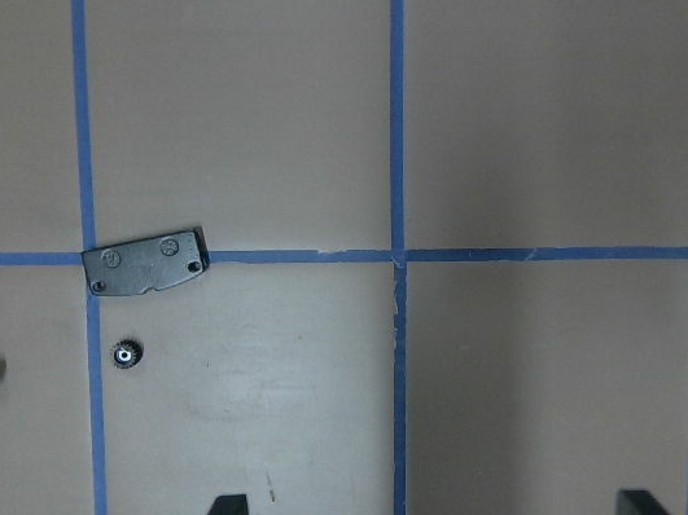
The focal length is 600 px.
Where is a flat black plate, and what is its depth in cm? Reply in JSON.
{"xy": [147, 260], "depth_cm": 45.7}
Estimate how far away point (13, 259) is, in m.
0.465
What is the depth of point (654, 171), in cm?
46.6
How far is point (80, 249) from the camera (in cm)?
46.5
